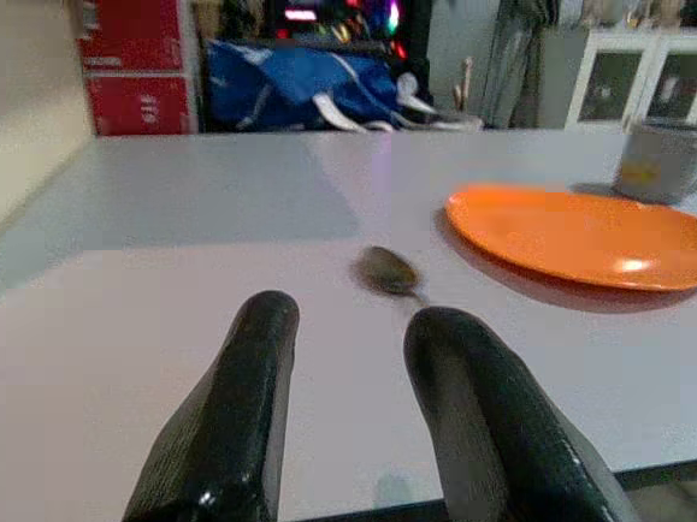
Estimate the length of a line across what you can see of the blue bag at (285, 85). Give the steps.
Real size ≈ 35.0 cm
Edge pixels: (210, 85), (394, 85)
Size in pixels = 394 − 210 = 184 px
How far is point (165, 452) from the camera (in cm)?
6.3
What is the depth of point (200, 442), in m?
0.060
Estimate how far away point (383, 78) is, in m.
0.927
